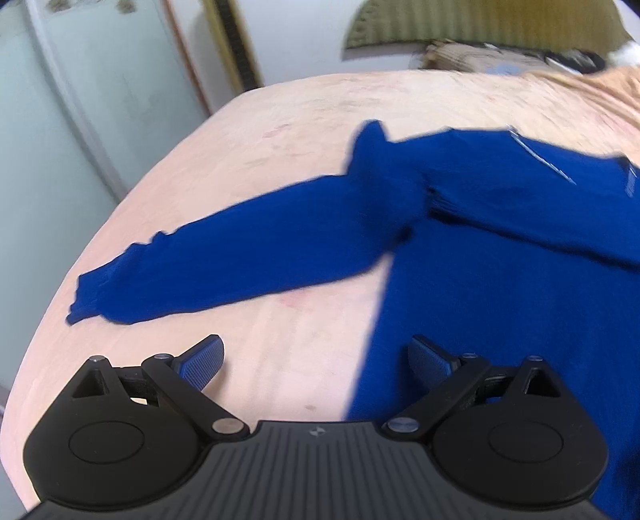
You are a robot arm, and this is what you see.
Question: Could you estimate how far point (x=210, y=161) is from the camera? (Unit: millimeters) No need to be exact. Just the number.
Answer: 390

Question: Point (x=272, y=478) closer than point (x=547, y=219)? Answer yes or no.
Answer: yes

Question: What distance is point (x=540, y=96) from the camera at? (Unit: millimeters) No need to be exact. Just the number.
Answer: 383

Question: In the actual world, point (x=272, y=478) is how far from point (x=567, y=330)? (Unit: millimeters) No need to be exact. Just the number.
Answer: 187

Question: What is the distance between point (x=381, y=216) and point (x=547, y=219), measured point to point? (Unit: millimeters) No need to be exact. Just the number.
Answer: 150

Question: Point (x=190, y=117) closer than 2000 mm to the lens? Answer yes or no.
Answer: yes

